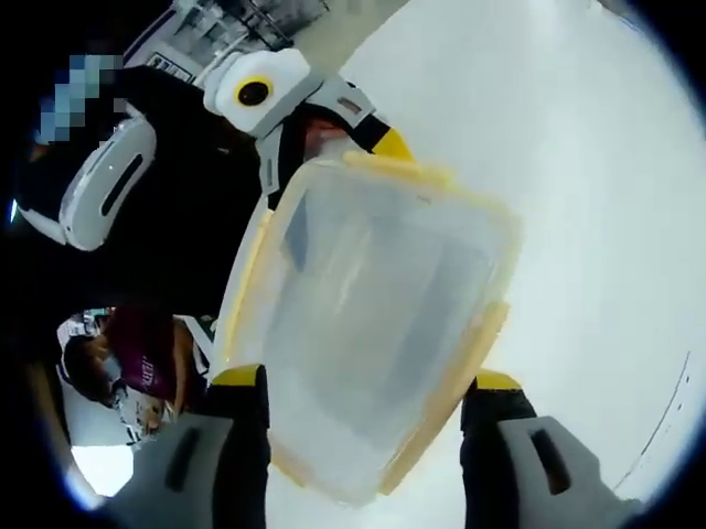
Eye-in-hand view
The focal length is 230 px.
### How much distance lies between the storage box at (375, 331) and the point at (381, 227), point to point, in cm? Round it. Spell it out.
eight centimetres

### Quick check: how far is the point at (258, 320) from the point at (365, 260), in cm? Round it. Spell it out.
fourteen centimetres

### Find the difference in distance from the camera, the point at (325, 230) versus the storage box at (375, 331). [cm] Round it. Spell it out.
three centimetres

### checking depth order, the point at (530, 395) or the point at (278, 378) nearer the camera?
the point at (530, 395)

